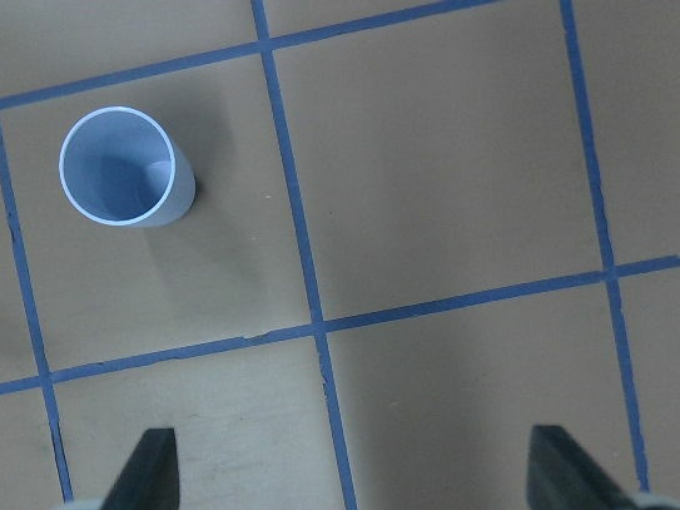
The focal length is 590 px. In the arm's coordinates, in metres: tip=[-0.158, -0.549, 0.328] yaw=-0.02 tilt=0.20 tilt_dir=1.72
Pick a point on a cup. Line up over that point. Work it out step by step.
Cup: at (125, 176)
Going straight down, the gripper lands at: (346, 340)
Gap right in the image ≈ -0.174 m
Gap up in the image ≈ 0.136 m
Image right, in the arm's axes = (cos(yaw), sin(yaw)) = (cos(-0.02), sin(-0.02)) = (1.000, -0.020)
Image up, in the arm's axes = (-sin(yaw), cos(yaw)) = (0.020, 1.000)
Move = gap right × image right + gap up × image up = -0.174 × (1.000, -0.020) + 0.136 × (0.020, 1.000) = (-0.171, 0.139) m
New position = tip + move = (-0.158, -0.549) + (-0.171, 0.139) = (-0.329, -0.410) m
Length of the move = √((-0.171)² + 0.139²) = 0.220 m
Already lined up (within 0.02 m)? 0.220 ≥ 0.02, so no
